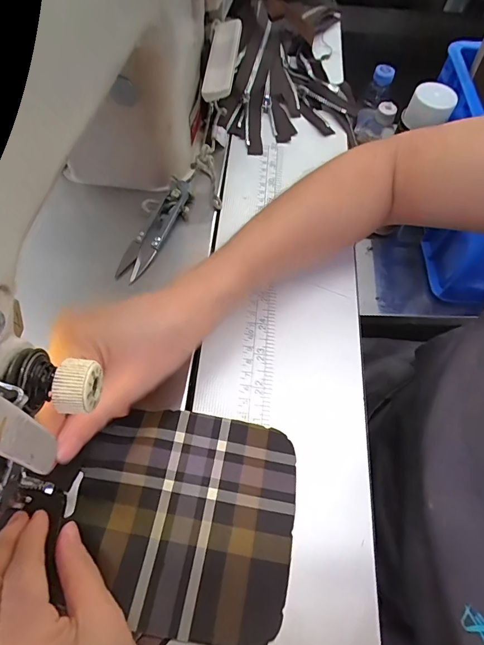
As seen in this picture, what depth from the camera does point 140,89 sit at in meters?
0.279

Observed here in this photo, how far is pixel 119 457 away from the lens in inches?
9.58

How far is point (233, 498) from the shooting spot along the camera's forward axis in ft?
0.793

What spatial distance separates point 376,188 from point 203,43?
0.755 ft

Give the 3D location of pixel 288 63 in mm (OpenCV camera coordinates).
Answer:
(53, -297, 451)

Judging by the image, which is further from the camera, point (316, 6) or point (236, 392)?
point (316, 6)

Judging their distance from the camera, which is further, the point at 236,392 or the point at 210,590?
the point at 236,392

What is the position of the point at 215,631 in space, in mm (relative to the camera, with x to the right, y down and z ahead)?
(-14, 165, 210)

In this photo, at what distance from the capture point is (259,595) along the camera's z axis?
8.65 inches

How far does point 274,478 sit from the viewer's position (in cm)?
24.8

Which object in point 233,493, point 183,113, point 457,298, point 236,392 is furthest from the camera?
point 457,298

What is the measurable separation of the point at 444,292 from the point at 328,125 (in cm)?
33.7

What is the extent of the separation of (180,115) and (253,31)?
8.32 inches

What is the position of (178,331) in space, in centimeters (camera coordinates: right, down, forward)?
(-3.6, 0.5, 22.7)

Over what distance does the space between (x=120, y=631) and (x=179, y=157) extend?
336 mm

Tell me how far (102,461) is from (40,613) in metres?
0.084

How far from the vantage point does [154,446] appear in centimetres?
24.6

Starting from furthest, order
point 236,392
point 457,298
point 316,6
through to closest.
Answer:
point 457,298 > point 316,6 > point 236,392

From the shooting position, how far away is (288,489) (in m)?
0.246

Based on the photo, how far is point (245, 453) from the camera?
0.253 meters

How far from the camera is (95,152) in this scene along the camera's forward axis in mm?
320

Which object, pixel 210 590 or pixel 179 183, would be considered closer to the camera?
pixel 210 590
